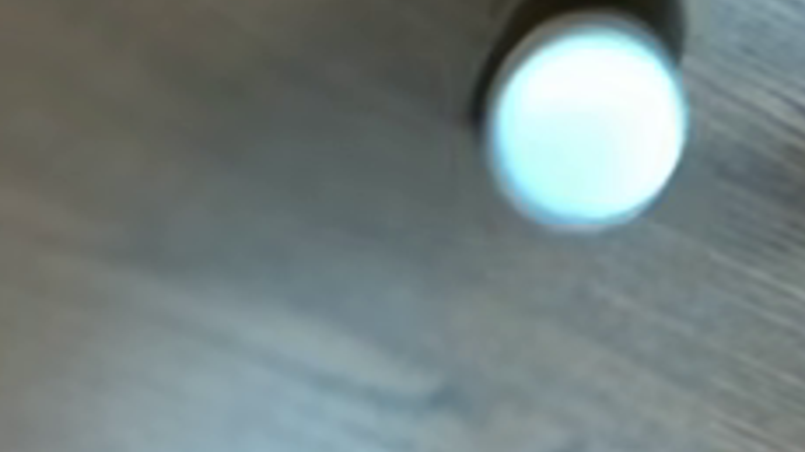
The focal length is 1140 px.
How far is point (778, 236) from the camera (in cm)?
29.2
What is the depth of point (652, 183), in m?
0.176
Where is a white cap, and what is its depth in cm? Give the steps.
Pixel: (582, 127)
Opposite edges: (584, 12), (584, 229)
Span in the image = 229 − 12 = 217 px
Actual span ≈ 3.3 cm
Distance = focal length × actual span ÷ span in the image = 1140 × 3.3 ÷ 217 = 17.3 cm
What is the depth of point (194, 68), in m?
0.285
